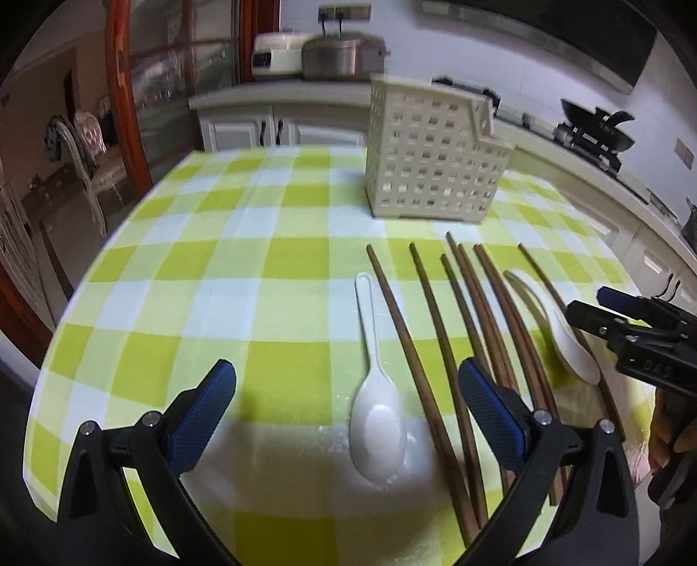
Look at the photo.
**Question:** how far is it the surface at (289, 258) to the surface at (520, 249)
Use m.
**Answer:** 0.260 metres

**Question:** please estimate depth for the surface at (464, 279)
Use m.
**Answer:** 0.228 metres

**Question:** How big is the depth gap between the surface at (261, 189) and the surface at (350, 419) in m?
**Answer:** 0.186 metres

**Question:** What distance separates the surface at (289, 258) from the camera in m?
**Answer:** 0.234 metres

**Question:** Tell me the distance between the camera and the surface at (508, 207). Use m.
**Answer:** 0.344 metres

